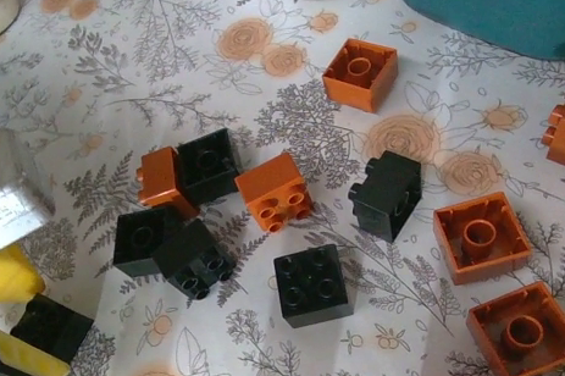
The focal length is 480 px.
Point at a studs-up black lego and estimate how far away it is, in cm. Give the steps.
Position in the image: (309, 276)
Edge pixels: (302, 252), (320, 322)
Size in the image = √((320 - 302)² + (322 - 252)²) = 72 px
True size ≈ 3.4 cm
Distance = focal length × true size / size in the image = 480 × 3.4 / 72 = 22.7 cm
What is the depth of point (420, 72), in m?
0.282
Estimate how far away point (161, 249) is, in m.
0.242
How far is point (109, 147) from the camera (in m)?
0.332
